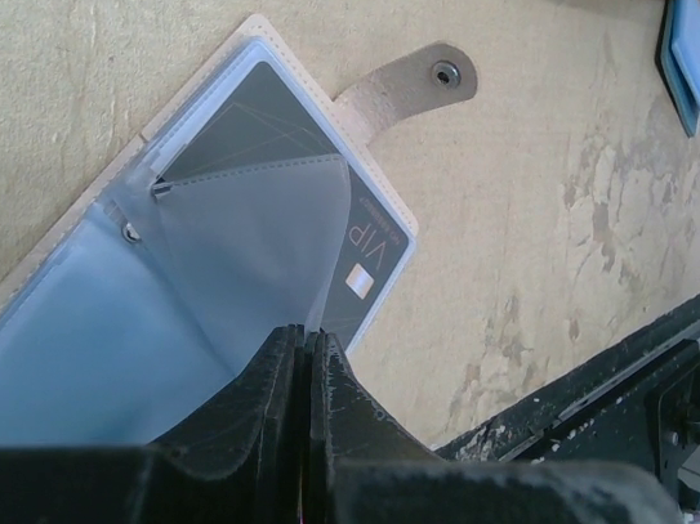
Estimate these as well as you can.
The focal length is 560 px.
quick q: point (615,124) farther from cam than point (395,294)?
Yes.
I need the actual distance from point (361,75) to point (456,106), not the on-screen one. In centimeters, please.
~6.0 centimeters.
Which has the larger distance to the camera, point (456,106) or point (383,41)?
Point (456,106).
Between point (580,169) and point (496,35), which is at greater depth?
Point (580,169).
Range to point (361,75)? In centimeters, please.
~20.9 centimeters.
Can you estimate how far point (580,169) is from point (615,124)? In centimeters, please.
~6.2 centimeters.
